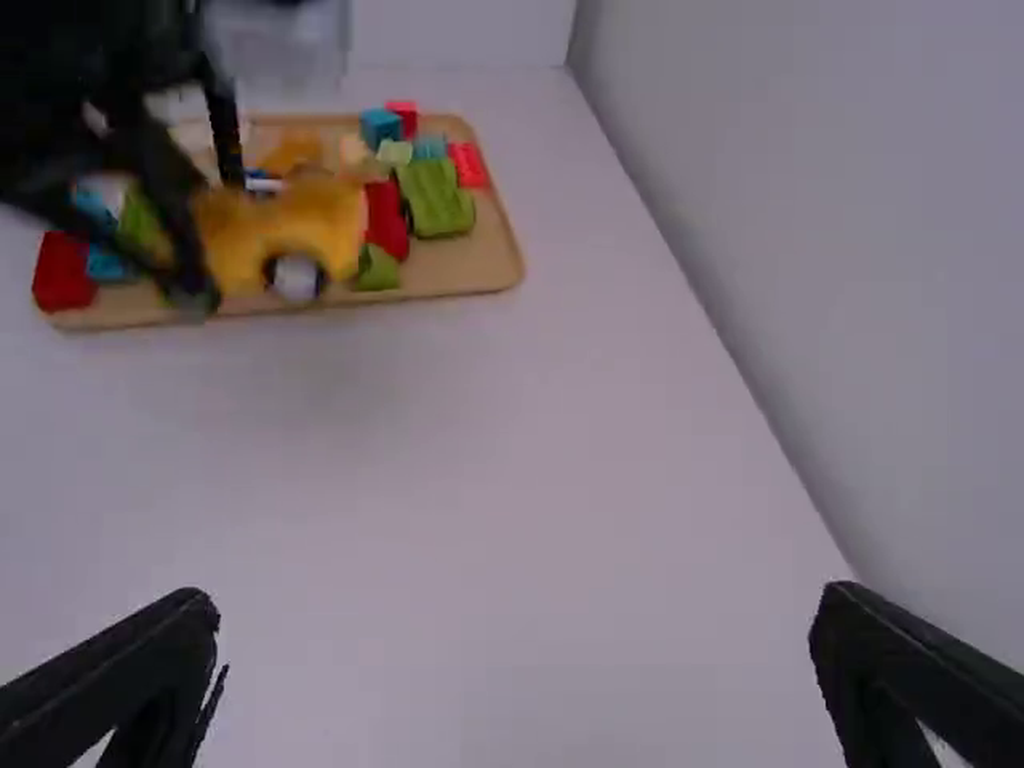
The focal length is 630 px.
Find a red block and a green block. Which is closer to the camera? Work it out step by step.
Red block: pixel (61, 287), depth: about 45.7 cm
Green block: pixel (442, 207), depth: about 56.3 cm
Compare the depths: 45.7 < 56.3
Answer: red block
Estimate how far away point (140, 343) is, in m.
0.462
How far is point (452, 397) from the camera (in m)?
0.468
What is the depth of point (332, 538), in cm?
39.1
